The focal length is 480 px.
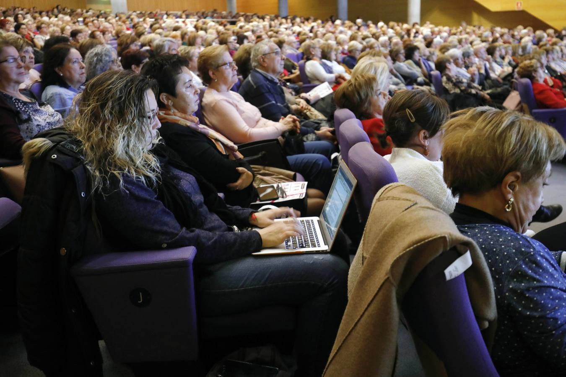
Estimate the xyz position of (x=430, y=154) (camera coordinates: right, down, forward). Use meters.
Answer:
(0.61, -0.14, 1.98)

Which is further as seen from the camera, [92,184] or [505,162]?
[92,184]

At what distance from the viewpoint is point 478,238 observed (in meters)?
1.03

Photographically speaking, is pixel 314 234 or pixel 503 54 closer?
pixel 314 234

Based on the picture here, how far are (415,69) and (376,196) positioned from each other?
6.27 meters

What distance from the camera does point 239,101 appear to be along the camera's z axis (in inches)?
127

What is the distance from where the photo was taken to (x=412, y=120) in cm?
194

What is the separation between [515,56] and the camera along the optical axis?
29.2ft

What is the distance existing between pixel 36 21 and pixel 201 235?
1379cm

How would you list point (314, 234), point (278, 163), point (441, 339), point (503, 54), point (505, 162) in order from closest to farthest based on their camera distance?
point (441, 339)
point (505, 162)
point (314, 234)
point (278, 163)
point (503, 54)

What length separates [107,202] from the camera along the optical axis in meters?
1.40

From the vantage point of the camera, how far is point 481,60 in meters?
7.59

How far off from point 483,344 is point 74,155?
3.78 ft

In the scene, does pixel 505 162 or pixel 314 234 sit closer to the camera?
pixel 505 162

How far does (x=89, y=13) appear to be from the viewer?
57.1ft

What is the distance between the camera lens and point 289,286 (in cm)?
151

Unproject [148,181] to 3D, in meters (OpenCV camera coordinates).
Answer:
(-0.44, -0.02, 1.55)

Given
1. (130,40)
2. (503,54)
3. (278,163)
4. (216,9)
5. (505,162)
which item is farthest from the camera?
(216,9)

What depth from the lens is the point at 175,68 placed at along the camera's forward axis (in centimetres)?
211

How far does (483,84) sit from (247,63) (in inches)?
166

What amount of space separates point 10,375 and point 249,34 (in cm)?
871

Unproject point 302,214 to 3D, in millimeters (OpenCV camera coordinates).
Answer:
(96, 129, 2344)

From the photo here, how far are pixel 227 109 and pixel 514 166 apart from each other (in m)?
2.06
